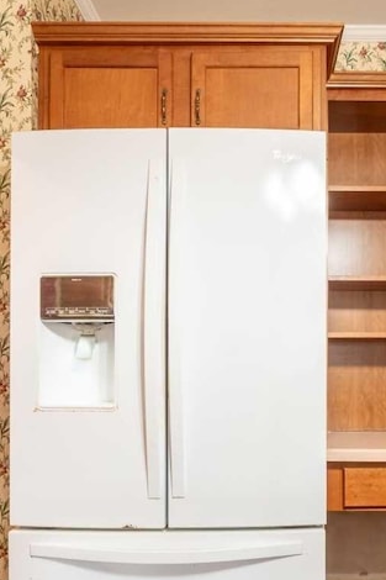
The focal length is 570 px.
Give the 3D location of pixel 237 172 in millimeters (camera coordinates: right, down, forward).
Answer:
(139, -337, 1805)

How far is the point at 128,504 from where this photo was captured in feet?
5.47

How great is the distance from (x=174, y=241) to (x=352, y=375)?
1.22m

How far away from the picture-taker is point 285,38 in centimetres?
217

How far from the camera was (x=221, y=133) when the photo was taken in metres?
1.83

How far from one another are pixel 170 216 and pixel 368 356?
1267 mm

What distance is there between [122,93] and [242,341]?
1066mm

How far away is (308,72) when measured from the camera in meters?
2.16

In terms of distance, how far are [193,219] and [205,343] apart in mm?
373

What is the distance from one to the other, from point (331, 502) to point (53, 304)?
1.14m

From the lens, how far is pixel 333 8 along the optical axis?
2.80 m

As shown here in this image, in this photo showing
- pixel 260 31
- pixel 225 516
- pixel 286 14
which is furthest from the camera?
pixel 286 14

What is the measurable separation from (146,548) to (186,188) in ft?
3.55

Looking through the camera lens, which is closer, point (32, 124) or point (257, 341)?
point (257, 341)

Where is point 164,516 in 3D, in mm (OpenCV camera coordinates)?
(-91, 680, 1652)

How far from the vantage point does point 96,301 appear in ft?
5.92

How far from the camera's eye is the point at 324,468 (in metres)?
1.65

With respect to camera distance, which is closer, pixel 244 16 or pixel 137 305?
pixel 137 305

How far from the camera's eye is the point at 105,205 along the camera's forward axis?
1838mm

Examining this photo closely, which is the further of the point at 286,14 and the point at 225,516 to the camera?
the point at 286,14

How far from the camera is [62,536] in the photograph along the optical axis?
5.53 feet

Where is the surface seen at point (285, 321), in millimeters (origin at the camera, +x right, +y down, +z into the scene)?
(280, 98, 1726)

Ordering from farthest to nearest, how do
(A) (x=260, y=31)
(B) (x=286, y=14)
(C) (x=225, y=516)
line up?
(B) (x=286, y=14) → (A) (x=260, y=31) → (C) (x=225, y=516)
